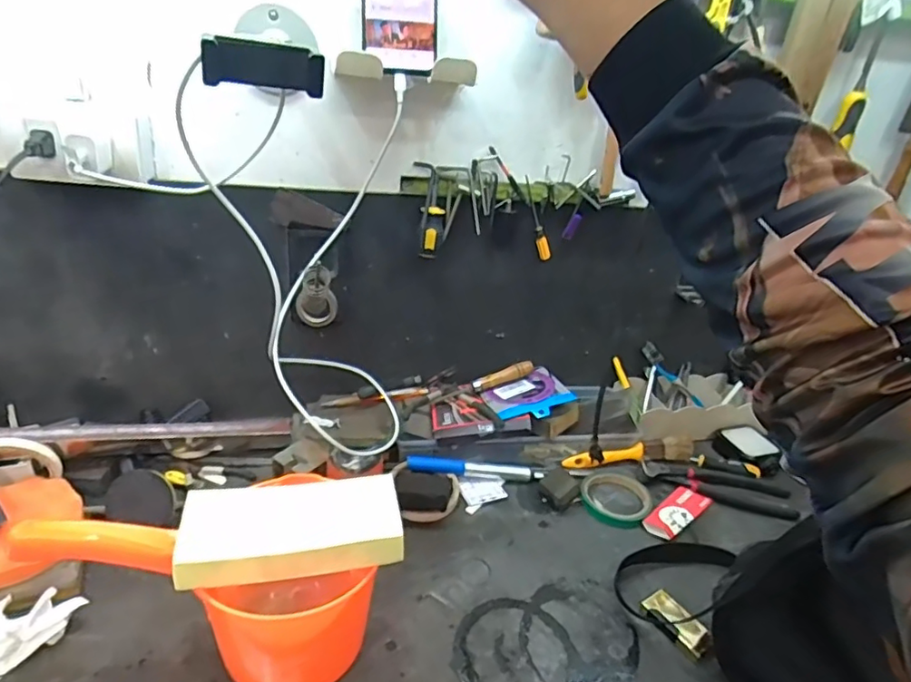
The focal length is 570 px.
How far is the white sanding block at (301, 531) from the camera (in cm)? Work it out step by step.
Edge pixels: (174, 544), (402, 525)
Physical size across the line of sight ~ 18.7 cm
Size in the image = sqrt((402 - 174)**2 + (544 - 525)**2) = 229 px
Distance from the camera = focal length * physical size / size in the image = 570 * 18.7 / 229 = 46.5 cm
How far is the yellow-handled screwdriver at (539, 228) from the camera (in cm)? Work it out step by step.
Edge pixels: (528, 176), (545, 262)
Physical size across the line of sight ~ 11.5 cm
Size in the image = sqrt((545 - 528)**2 + (262 - 176)**2) = 88 px
Distance from the camera = focal length * physical size / size in the image = 570 * 11.5 / 88 = 74.5 cm
